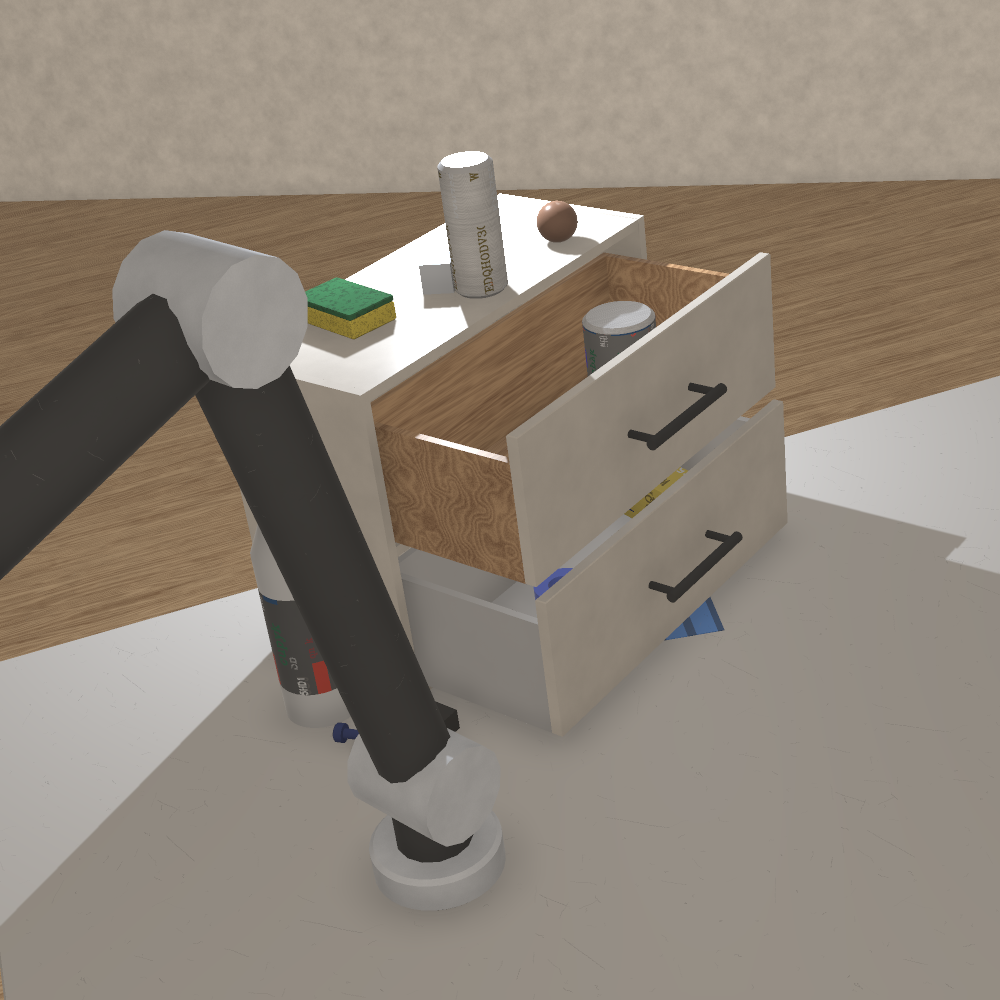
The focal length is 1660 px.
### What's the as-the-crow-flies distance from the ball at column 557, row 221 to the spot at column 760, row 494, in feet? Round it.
1ft

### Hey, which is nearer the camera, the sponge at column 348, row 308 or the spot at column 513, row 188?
the sponge at column 348, row 308

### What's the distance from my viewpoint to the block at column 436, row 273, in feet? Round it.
5ft

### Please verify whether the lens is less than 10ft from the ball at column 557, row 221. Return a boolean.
true

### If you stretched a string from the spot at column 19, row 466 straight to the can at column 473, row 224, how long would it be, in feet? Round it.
2ft

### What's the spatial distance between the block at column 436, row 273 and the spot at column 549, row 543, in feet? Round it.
1ft

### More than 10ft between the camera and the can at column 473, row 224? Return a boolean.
false

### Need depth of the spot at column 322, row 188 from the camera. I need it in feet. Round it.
17ft

